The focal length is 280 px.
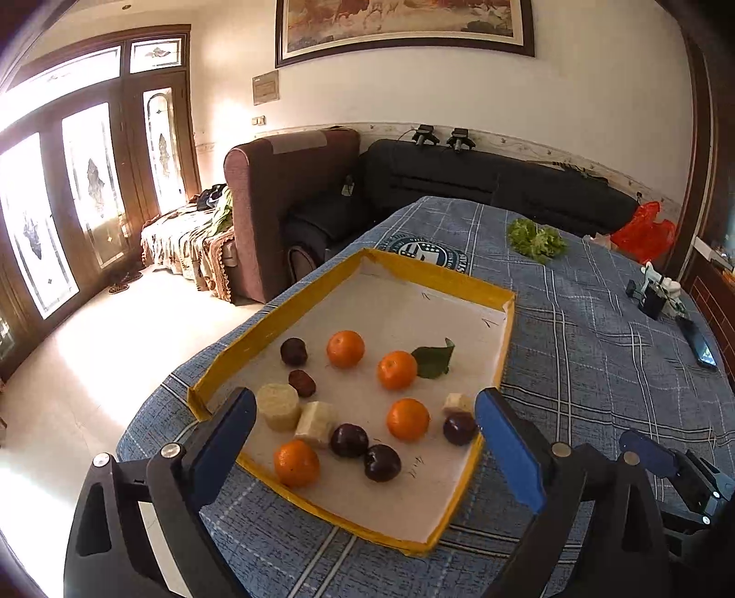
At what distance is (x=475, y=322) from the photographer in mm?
338

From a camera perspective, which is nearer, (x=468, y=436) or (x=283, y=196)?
(x=468, y=436)

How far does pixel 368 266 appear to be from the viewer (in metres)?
0.410

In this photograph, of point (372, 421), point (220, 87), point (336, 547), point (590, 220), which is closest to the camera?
point (336, 547)

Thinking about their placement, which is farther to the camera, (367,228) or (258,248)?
(367,228)

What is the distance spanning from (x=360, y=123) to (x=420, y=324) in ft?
6.097

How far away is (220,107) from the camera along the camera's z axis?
6.552 ft

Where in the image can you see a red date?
(301, 382)

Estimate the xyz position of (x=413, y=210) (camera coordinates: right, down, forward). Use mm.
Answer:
(112, -233, 636)

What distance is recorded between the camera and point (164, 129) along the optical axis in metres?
1.905

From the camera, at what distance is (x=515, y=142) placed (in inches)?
50.98

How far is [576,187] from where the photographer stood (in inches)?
43.89

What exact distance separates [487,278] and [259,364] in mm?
347

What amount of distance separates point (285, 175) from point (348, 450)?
1.364m

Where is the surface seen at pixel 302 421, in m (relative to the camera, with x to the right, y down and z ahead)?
(-0.049, 0.085, 0.201)

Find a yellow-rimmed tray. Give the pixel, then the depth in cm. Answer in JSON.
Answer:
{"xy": [426, 274], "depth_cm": 37.6}

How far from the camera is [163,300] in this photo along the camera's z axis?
1650 millimetres

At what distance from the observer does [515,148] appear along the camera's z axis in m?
1.314

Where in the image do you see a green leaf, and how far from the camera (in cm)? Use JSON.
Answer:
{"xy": [433, 361], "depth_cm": 26.8}

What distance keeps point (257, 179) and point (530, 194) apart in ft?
4.507
